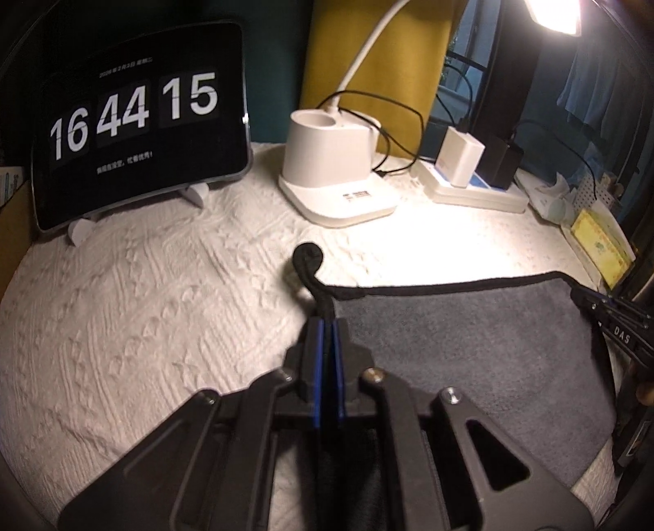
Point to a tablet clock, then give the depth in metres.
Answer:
(135, 135), 0.156 metres

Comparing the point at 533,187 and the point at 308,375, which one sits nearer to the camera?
the point at 308,375

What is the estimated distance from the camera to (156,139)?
16.8 cm

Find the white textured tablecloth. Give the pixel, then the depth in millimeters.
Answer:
[143, 306], 127 millimeters

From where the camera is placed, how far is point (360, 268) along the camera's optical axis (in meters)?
0.17

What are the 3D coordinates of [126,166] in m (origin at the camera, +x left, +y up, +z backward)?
(0.181, 0.089, -0.162)

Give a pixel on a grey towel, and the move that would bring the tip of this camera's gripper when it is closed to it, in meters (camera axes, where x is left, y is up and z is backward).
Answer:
(462, 347), offset (-0.082, -0.016, 0.003)

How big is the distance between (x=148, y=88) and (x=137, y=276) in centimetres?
17.4

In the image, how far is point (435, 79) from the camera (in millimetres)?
195

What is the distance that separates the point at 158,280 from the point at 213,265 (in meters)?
0.04

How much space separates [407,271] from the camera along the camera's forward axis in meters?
0.18

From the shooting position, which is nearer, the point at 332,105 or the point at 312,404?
the point at 312,404

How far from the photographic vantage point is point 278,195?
221 mm

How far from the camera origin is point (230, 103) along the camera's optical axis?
188 millimetres

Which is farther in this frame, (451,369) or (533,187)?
(533,187)

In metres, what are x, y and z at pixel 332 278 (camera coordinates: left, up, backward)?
(-0.005, -0.010, -0.166)

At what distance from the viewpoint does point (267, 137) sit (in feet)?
0.92

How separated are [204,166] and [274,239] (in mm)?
104

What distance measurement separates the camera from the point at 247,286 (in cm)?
15.1

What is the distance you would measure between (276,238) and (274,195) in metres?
0.06
